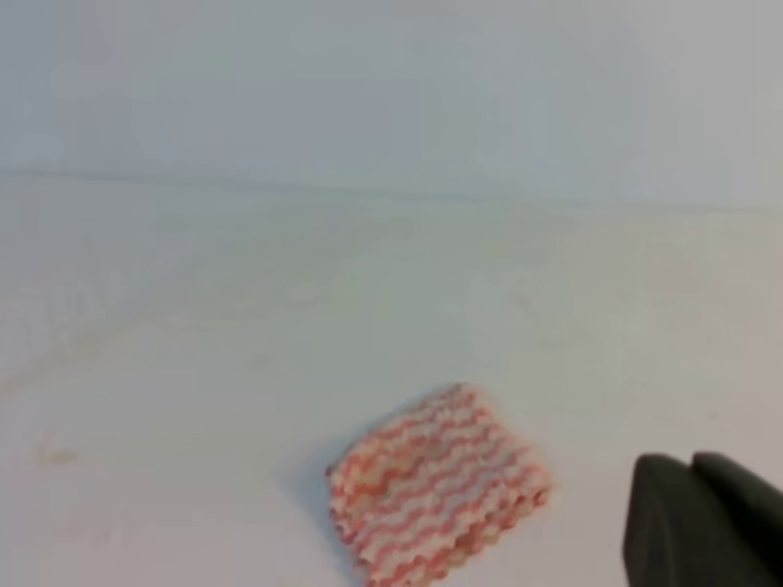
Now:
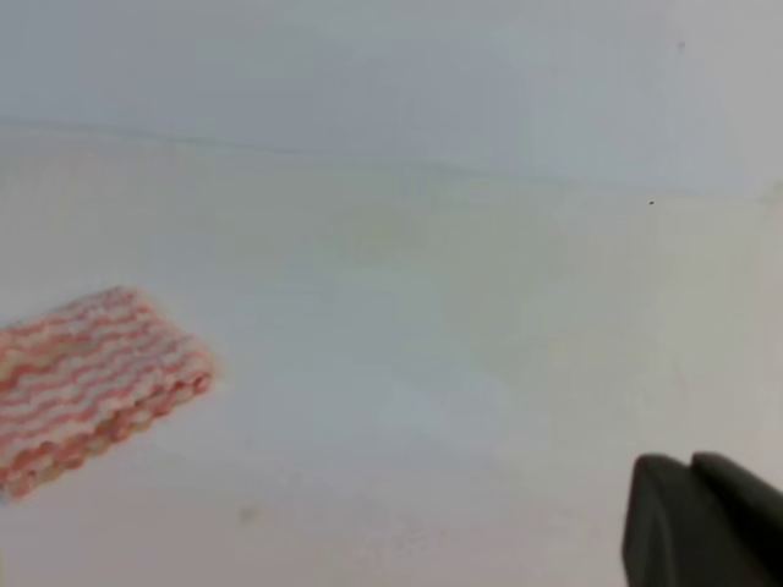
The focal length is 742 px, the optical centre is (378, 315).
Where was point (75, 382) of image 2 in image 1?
[433, 489]
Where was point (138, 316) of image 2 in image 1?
[479, 419]
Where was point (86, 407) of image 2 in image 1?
[445, 520]
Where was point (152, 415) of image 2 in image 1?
[500, 528]
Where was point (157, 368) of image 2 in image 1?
[501, 483]
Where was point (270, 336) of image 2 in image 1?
[601, 440]
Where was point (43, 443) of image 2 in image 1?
[416, 556]
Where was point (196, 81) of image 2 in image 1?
[512, 146]
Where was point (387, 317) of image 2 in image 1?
[722, 416]
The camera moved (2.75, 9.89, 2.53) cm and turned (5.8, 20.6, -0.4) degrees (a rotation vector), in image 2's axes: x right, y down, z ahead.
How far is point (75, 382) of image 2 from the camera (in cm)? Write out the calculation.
In image 1: (433, 489)
Lens distortion: small
With the camera's turn undone = (433, 489) rotated by (-5.8, -20.6, 0.4) degrees = (156, 580)
Disparity in y = 580 - 382 = 198 px
Pixels from centre = 580 - 315 = 265 px
Depth = (focal length × move down - pixels from centre × move ahead) / disparity = (742 × 9.89 - 265 × 2.53) / 198 = (7338.38 - 670.45) / 198 = 6667.93 / 198 = 33.7 cm
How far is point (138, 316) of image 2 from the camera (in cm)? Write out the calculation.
In image 1: (479, 419)
Lens distortion: small
With the camera's turn undone = (479, 419) rotated by (-5.8, -20.6, 0.4) degrees = (207, 500)
Disparity in y = 500 - 316 = 184 px
Pixels from centre = 500 - 315 = 185 px
Depth = (focal length × move down - pixels from centre × move ahead) / disparity = (742 × 9.89 - 185 × 2.53) / 184 = (7338.38 - 468.05) / 184 = 6870.33 / 184 = 37.3 cm
